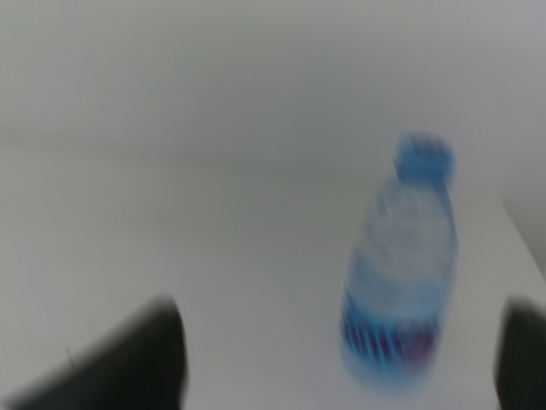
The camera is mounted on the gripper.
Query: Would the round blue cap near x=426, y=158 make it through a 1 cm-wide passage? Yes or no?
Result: no
